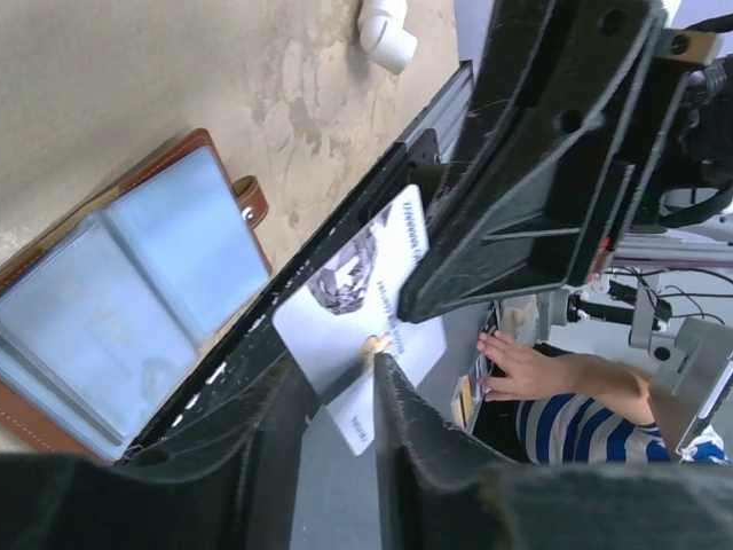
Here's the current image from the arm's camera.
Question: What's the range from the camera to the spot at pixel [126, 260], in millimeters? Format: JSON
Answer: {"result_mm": 229}

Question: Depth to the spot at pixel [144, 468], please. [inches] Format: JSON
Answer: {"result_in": 2.6}

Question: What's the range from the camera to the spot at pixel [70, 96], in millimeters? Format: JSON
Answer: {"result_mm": 210}

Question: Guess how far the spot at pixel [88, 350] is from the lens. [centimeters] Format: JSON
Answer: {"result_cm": 21.5}

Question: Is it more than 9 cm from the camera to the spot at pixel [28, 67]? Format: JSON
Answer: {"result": true}

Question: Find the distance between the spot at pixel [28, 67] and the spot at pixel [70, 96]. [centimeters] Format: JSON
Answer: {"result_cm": 1.8}

